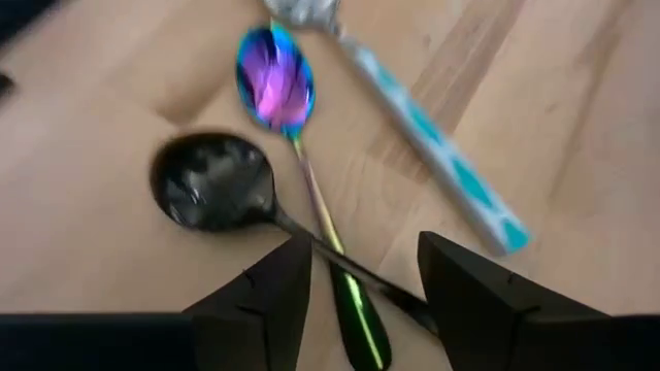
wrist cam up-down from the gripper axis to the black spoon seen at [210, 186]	Up 1.5cm
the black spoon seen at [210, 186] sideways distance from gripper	Left 5.3cm
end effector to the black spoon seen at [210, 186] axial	1.4cm
